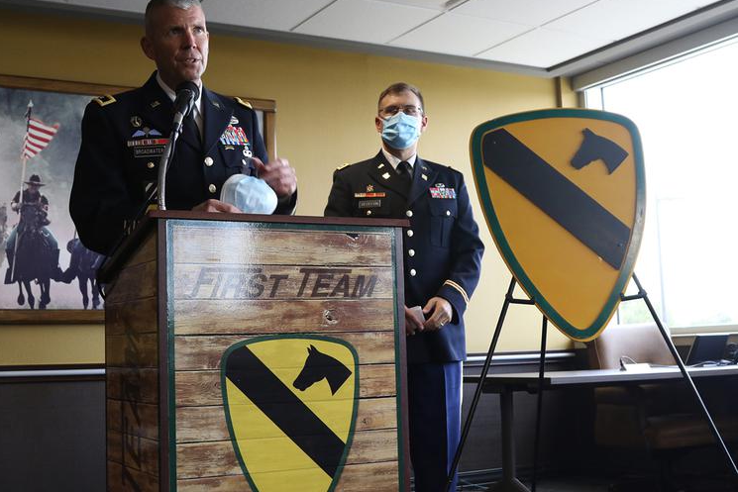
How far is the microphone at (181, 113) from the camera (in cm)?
171.3
